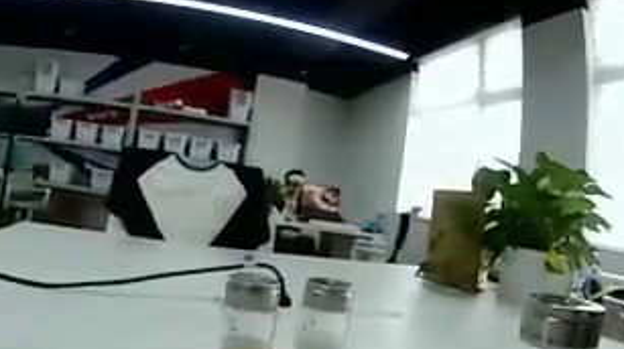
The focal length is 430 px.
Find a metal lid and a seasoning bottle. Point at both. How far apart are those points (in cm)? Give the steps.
Metal lid: at (251, 289), depth ≈ 33.7 cm
Seasoning bottle: at (328, 297), depth ≈ 36.6 cm
Difference across the image ≈ 6.8 cm
Depth difference = 36.6 - 33.7 = 2.9 cm
Straight-line distance = sqrt(difference across the image^2 + depth difference^2) = sqrt(6.8^2 + 2.9^2) = 7.4 cm
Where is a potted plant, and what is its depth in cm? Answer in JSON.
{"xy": [539, 218], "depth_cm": 81.2}
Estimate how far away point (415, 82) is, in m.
4.28
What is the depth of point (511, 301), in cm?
85.8
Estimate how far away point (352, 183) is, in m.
5.33
